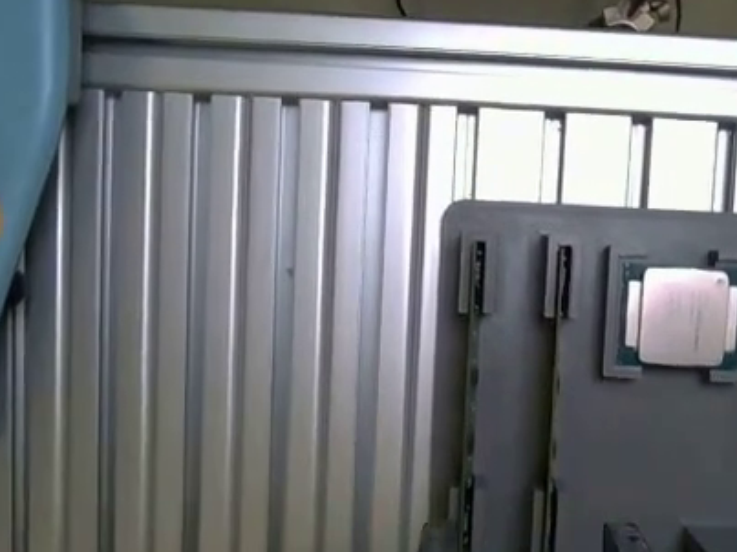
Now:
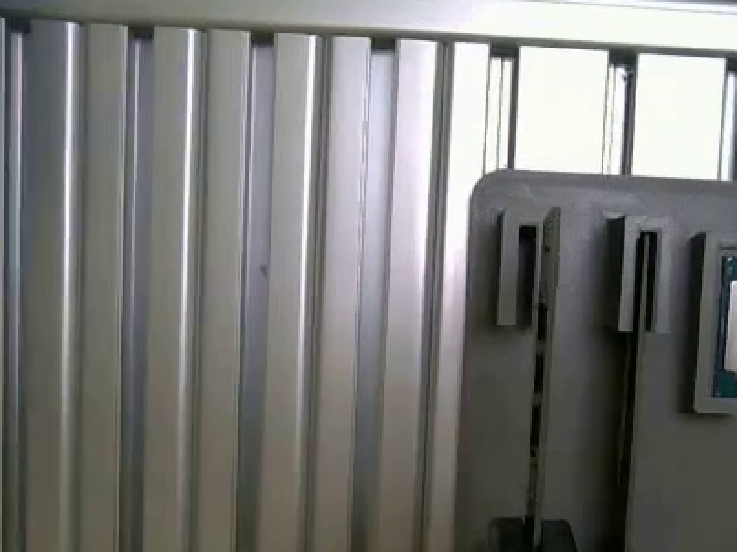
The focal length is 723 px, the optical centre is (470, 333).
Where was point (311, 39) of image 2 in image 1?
[326, 103]
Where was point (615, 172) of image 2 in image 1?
[550, 199]
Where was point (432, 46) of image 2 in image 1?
[415, 107]
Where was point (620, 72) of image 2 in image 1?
[554, 124]
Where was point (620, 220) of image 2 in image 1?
[547, 237]
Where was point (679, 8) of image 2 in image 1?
[596, 79]
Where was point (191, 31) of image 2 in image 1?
[238, 98]
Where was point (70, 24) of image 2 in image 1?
[150, 93]
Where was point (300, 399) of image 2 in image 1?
[318, 368]
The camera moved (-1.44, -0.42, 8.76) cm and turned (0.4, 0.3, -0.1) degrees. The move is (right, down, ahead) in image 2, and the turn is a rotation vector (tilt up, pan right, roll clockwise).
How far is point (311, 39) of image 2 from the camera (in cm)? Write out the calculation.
In image 1: (326, 103)
Lens distortion: small
With the camera's turn undone = (326, 103) rotated by (-0.4, -0.3, 0.1) degrees = (323, 108)
Shift in y = 108 - 39 = 69 px
Pixels from centre = 108 - 333 = -225 px
Depth = (focal length * move down - pixels from centre * move ahead) / shift = (723 * (-0.42) - (-225) * 8.76) / 69 = (-303.66 - (-1971)) / 69 = 1667.34 / 69 = 24.2 cm
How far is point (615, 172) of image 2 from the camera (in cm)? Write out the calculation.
In image 1: (550, 199)
Lens distortion: small
With the camera's turn undone = (550, 199) rotated by (-0.4, -0.3, 0.1) degrees = (546, 204)
Shift in x = 546 - 615 = -69 px
Pixels from centre = 546 - 470 = 76 px
Depth = (focal length * move right - pixels from centre * move ahead) / shift = (723 * (-1.44) - 76 * 8.76) / (-69) = (-1041.12 - 665.76) / (-69) = -1706.88 / (-69) = 24.7 cm
